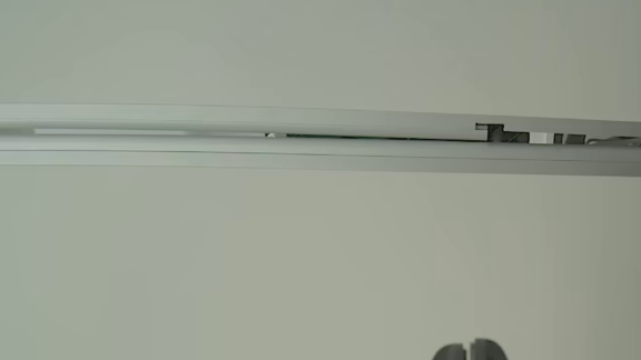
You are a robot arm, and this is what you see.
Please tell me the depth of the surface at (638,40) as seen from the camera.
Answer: 0.588 m.
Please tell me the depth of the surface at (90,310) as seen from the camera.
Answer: 0.925 m.
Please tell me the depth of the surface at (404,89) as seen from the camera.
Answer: 0.687 m.
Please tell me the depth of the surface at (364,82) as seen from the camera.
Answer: 0.698 m.
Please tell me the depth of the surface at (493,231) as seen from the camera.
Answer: 0.703 m.
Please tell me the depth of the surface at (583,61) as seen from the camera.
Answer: 0.613 m.
